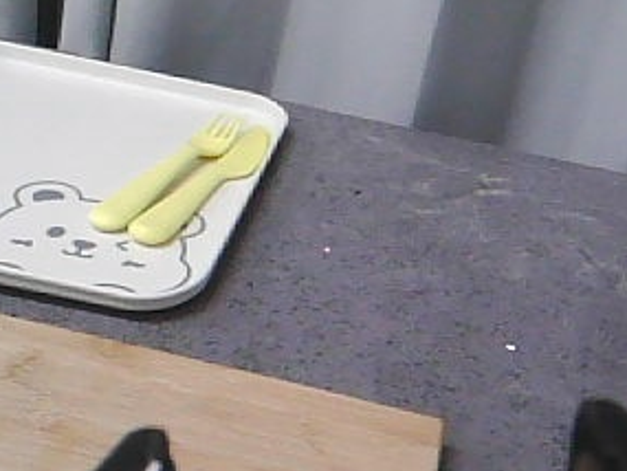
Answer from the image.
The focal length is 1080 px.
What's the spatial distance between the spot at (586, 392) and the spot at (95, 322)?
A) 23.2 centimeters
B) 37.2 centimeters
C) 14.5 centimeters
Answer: A
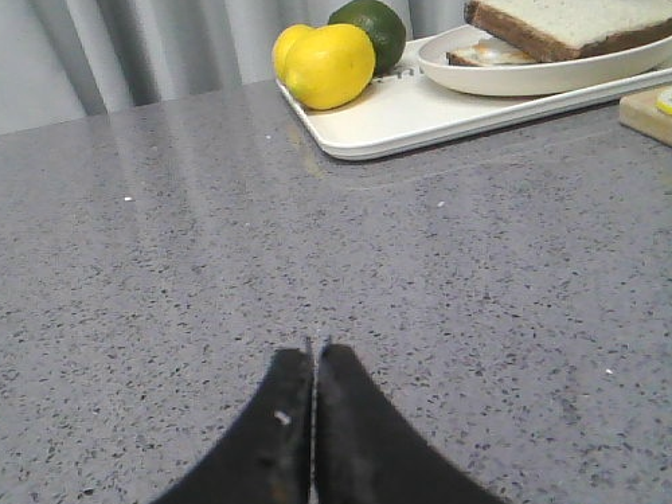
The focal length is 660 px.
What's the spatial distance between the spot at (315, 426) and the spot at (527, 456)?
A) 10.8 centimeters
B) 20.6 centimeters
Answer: A
